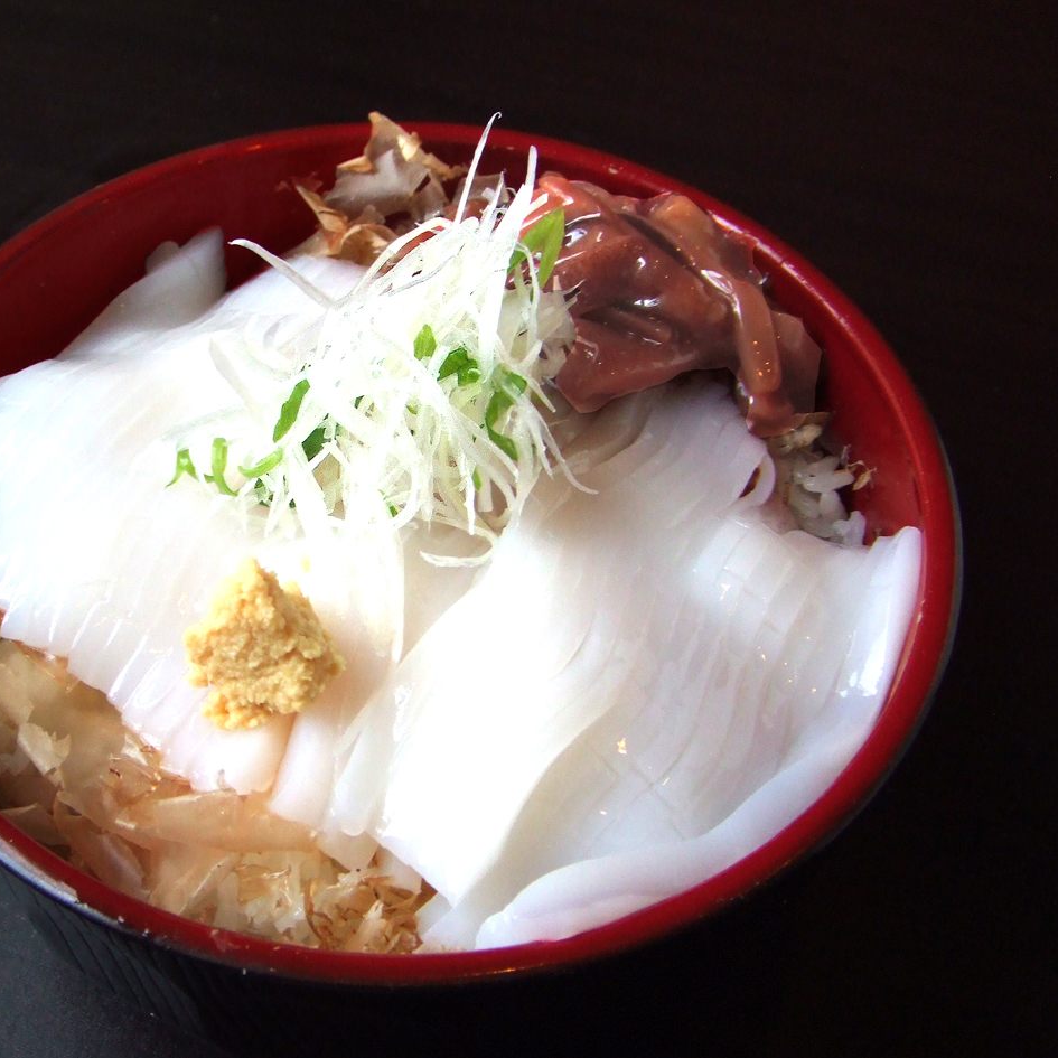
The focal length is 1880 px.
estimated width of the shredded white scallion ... 0.051 m.
